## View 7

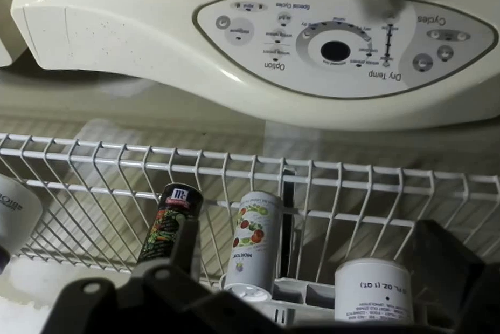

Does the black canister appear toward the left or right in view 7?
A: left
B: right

A

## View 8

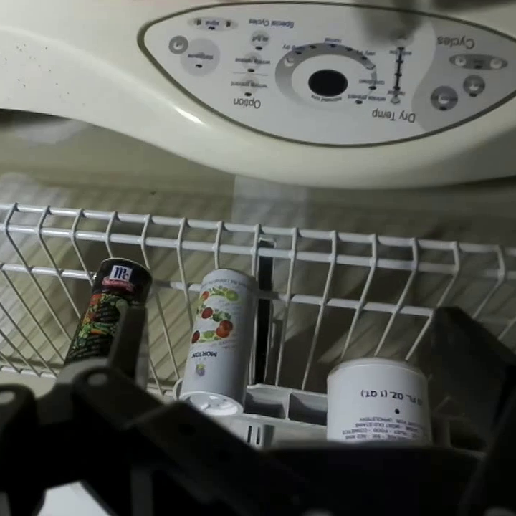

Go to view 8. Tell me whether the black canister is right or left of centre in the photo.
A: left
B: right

A

